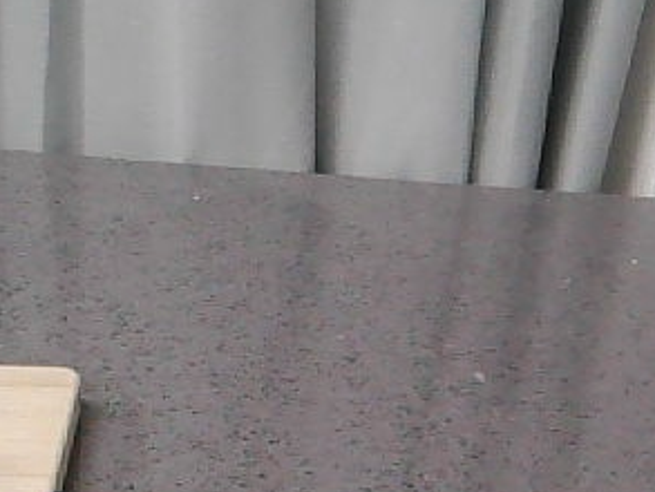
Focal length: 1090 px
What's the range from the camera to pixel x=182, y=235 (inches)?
25.4 inches

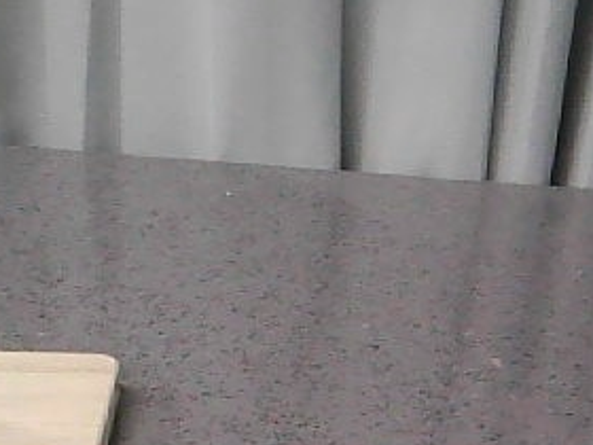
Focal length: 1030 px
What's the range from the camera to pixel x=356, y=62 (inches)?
30.1 inches

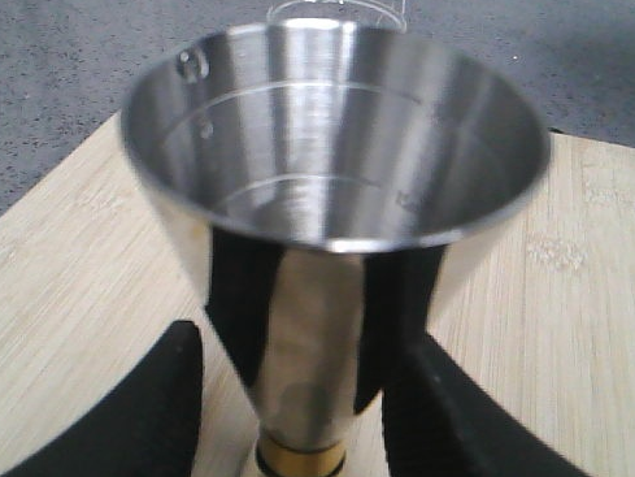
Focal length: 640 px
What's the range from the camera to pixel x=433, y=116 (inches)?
3.4 inches

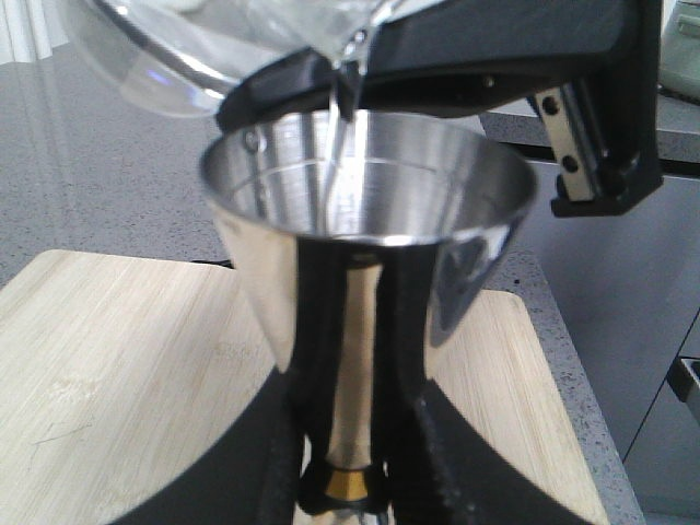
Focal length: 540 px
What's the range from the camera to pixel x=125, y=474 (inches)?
7.7 inches

